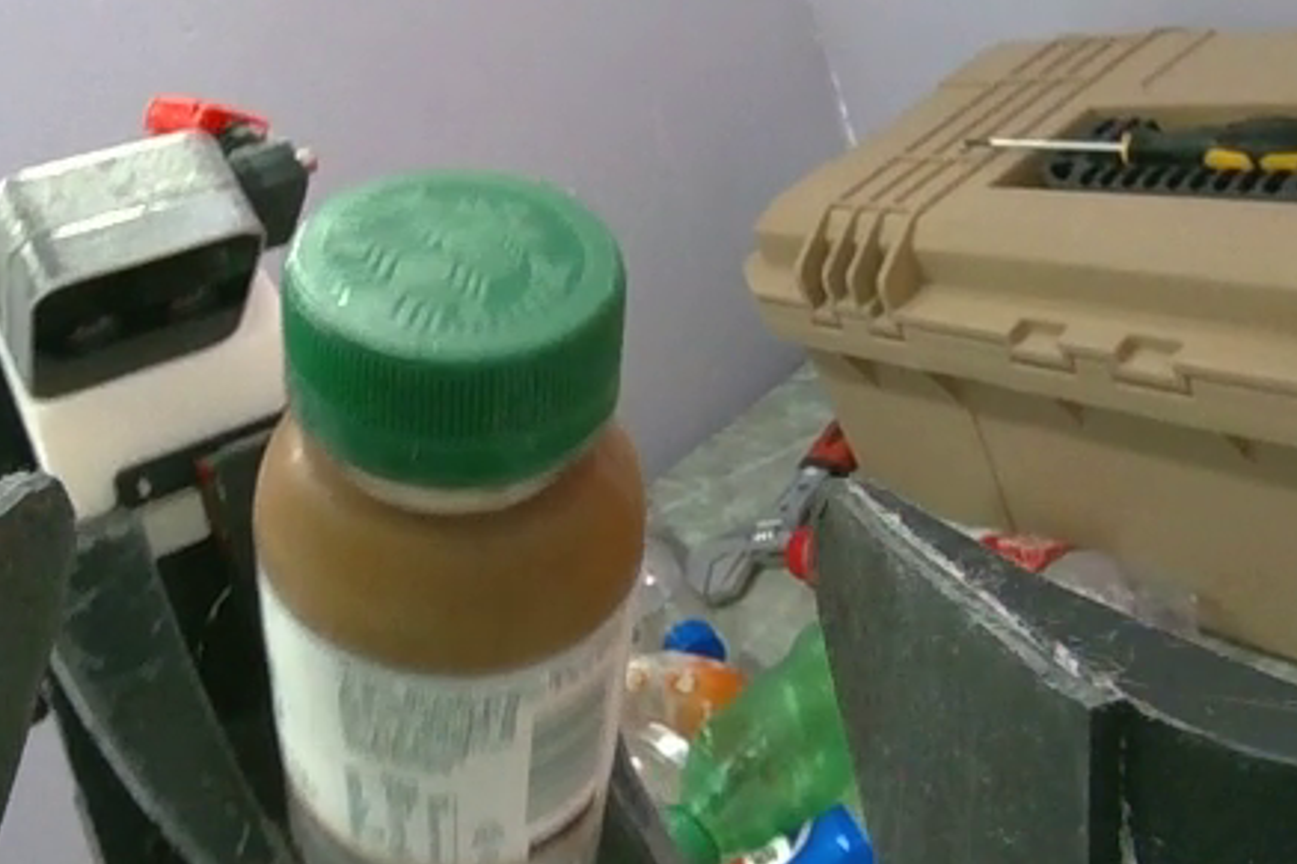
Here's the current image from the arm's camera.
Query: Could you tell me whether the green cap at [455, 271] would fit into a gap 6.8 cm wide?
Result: Yes
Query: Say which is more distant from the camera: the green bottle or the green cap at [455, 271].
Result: The green bottle
